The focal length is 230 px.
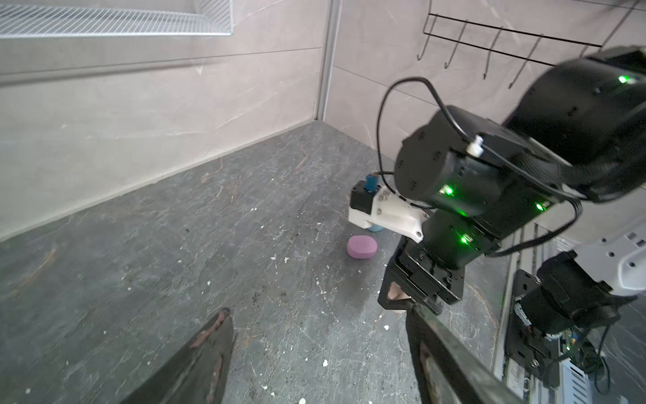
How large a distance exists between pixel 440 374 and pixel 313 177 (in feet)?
1.851

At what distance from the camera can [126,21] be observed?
0.353m

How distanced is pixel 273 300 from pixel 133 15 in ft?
1.646

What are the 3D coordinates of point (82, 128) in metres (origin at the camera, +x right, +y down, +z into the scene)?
(-0.441, -0.106, 0.412)

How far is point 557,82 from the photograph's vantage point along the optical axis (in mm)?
163

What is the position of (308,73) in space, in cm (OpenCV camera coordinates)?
(-5.2, -38.4, 79.2)

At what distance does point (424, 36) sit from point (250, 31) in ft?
1.515

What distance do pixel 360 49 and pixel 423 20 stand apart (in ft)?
0.660

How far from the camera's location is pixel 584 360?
37.4cm

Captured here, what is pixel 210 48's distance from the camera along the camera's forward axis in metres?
0.513

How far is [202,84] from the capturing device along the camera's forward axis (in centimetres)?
53.8

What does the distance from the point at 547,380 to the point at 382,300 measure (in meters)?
0.304

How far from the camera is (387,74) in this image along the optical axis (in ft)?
2.345

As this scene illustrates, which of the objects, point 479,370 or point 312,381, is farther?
point 312,381

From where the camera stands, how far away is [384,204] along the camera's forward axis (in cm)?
26.8

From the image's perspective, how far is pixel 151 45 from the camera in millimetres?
432

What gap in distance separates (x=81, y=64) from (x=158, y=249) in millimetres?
315

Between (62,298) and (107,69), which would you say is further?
(107,69)

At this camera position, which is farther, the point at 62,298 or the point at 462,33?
the point at 462,33

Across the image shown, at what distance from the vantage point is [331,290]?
40.0 centimetres

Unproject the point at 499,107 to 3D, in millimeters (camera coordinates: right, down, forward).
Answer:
(447, -198, 571)

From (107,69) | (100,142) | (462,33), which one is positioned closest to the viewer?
(107,69)

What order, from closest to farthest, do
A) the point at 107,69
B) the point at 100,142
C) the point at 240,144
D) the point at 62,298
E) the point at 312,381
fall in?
1. the point at 312,381
2. the point at 62,298
3. the point at 107,69
4. the point at 100,142
5. the point at 240,144
